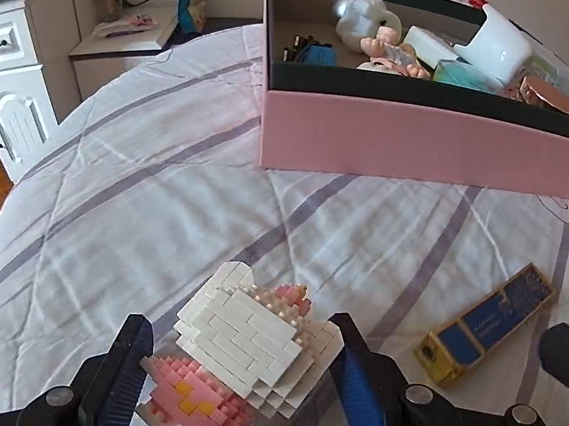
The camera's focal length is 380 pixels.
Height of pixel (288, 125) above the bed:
2.4 cm.
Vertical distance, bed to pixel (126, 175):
0.0 cm.
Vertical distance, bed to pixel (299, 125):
2.4 cm.
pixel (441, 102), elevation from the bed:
4.7 cm.
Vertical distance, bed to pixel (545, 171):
1.9 cm.
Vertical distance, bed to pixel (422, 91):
5.1 cm.
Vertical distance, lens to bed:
12.3 cm.
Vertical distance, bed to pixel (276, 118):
2.8 cm.
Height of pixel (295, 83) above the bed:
4.5 cm.
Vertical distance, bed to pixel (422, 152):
1.7 cm.
